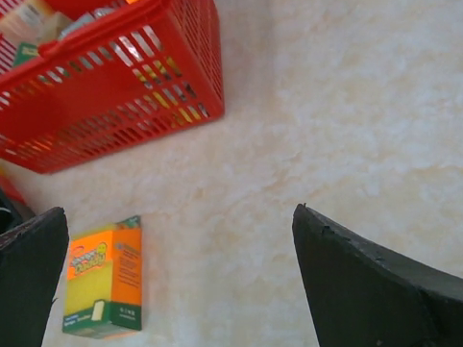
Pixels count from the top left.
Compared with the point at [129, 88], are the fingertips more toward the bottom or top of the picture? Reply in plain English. The fingertips are nearer the bottom of the picture than the point at [129, 88].
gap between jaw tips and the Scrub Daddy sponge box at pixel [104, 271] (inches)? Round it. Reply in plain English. Roughly 13 inches.
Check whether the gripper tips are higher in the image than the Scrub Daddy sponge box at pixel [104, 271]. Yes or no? Yes.
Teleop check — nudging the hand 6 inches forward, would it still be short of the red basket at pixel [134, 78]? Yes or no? Yes.
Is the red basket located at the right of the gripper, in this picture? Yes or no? No.
